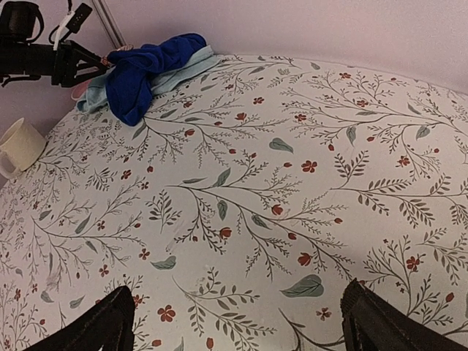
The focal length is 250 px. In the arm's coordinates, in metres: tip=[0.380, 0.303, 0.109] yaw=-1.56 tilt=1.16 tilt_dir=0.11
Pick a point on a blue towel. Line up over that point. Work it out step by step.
Blue towel: at (139, 65)
Going straight down, the gripper lands at: (269, 323)
Offset right in the image ≈ -0.181 m
Offset up in the image ≈ 0.388 m
Image right, in the arm's axes = (cos(yaw), sin(yaw)) = (cos(-1.56), sin(-1.56)) = (0.011, -1.000)
Image up, in the arm's axes = (-sin(yaw), cos(yaw)) = (1.000, 0.011)
Move = offset right × image right + offset up × image up = -0.181 × (0.011, -1.000) + 0.388 × (1.000, 0.011) = (0.386, 0.185) m
New position = tip + move = (0.380, 0.303) + (0.386, 0.185) = (0.766, 0.488) m
Length of the move = √(0.386² + 0.185²) = 0.428 m
Lined up to begin with (within 0.02 m)? 0.428 ≥ 0.02, so no
